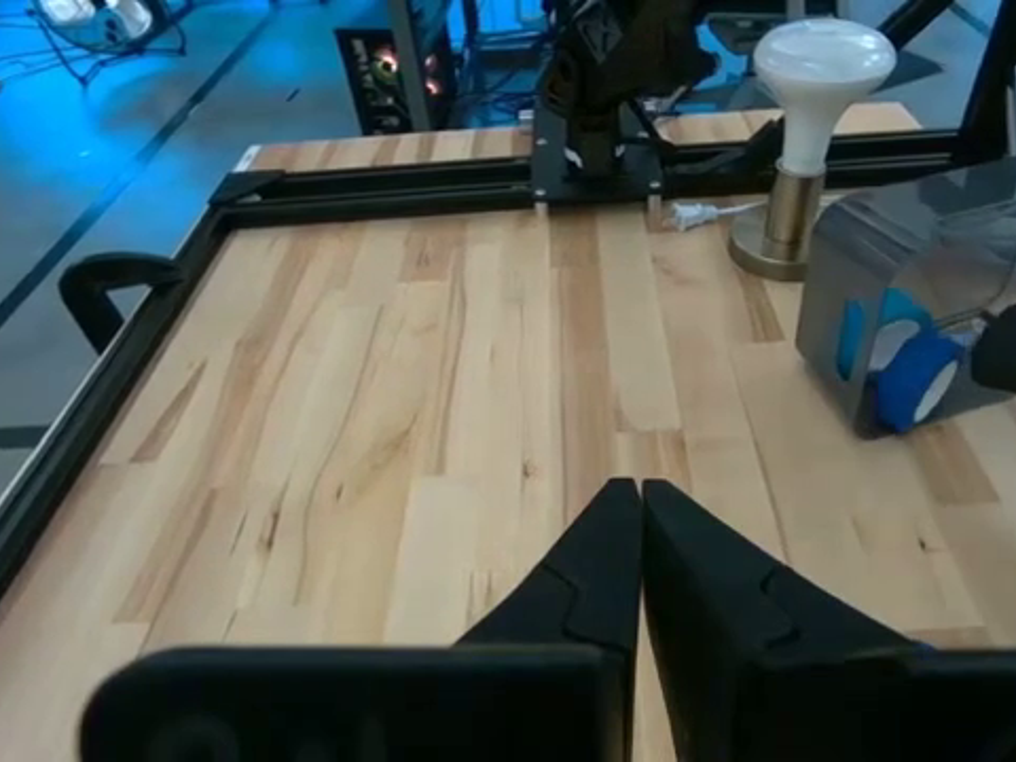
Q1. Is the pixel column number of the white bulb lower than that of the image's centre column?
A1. No

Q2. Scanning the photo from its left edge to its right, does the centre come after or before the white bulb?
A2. Before

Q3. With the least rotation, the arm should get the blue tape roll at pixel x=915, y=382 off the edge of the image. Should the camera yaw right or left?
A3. Left

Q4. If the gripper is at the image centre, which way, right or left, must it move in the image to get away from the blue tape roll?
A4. Left

